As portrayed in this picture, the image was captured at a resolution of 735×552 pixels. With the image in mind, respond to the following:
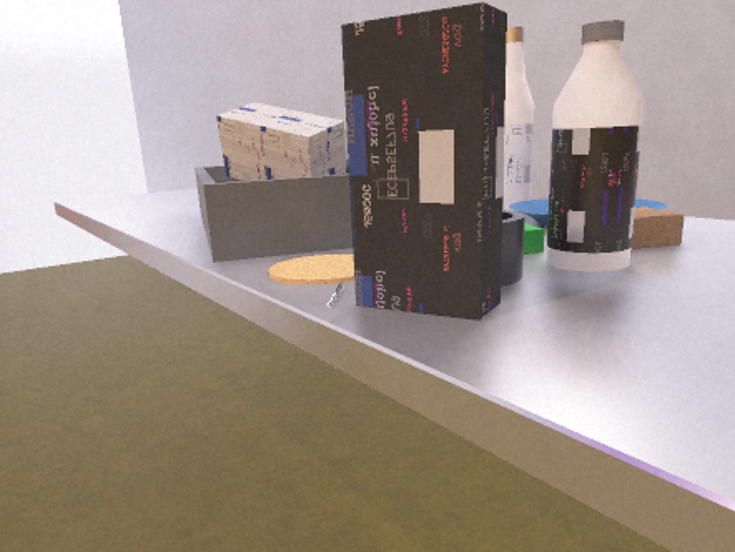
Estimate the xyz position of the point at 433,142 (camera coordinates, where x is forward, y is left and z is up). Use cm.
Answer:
(35.5, -3.9, 7.9)

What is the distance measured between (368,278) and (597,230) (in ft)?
0.642

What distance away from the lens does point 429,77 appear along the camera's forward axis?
0.347 m

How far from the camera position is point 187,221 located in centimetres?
88.5

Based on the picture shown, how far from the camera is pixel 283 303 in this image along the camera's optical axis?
0.426m

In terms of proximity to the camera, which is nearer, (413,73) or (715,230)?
(413,73)

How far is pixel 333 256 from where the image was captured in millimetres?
560

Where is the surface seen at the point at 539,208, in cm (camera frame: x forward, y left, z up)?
(76.6, -22.1, 8.6)

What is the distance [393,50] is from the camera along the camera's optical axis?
0.355 metres

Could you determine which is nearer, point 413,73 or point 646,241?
point 413,73

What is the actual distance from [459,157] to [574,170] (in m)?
0.158

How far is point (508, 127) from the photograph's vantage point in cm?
77.3

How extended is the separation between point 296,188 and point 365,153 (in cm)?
22.2

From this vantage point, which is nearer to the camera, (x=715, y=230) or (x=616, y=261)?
(x=616, y=261)

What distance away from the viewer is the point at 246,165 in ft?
2.218

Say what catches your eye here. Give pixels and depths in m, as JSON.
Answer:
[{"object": "box", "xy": [280, 143], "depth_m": 0.630}, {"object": "coaster", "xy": [315, 270], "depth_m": 0.508}, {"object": "bottle", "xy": [594, 157], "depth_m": 0.455}]

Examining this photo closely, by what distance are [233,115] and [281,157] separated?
0.272 ft

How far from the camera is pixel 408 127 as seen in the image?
0.360 m
